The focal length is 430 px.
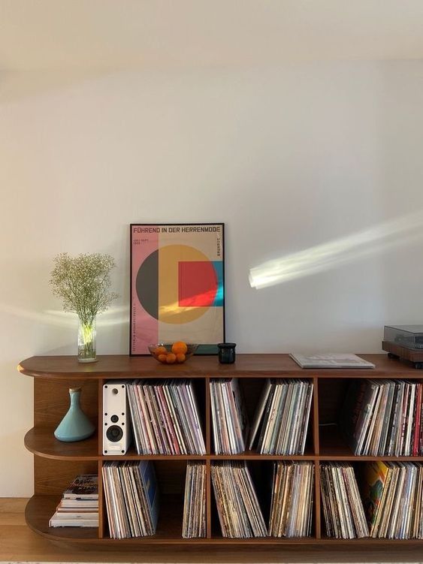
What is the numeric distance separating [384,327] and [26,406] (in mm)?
1795

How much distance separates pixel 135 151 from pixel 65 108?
41 cm

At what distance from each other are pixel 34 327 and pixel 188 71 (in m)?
1.48

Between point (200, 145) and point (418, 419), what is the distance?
1563 mm

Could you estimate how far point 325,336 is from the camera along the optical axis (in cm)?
209

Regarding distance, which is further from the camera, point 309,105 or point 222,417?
point 309,105

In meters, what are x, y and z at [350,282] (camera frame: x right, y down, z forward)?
(0.68, 0.00, 2.10)

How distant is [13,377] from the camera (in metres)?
2.12

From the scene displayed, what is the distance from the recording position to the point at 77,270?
196 cm

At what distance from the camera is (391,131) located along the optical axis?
6.93ft

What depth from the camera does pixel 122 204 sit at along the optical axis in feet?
6.98

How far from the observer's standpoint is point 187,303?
2092mm

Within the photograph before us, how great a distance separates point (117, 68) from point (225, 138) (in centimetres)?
65

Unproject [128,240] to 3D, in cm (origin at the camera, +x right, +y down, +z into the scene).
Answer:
(-41, -21, 212)

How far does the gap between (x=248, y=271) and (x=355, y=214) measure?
0.60 m

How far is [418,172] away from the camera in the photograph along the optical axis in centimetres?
210

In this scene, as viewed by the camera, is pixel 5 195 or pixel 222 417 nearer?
pixel 222 417

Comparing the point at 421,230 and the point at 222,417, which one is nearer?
the point at 222,417

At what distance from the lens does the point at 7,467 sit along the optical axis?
2.11 m

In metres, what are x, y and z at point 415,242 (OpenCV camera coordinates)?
(1.00, -0.19, 2.09)

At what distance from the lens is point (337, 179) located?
6.93ft
